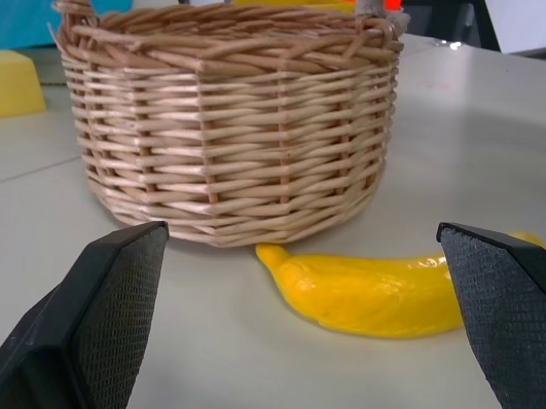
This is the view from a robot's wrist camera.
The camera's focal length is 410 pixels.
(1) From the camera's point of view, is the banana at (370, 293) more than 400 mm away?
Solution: No.
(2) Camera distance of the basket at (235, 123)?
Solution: 181 mm.
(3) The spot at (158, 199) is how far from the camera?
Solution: 200 mm.
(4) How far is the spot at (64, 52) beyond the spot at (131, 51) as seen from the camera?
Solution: 31 mm.
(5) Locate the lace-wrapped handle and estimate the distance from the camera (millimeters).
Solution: I can't find the lace-wrapped handle in this picture.
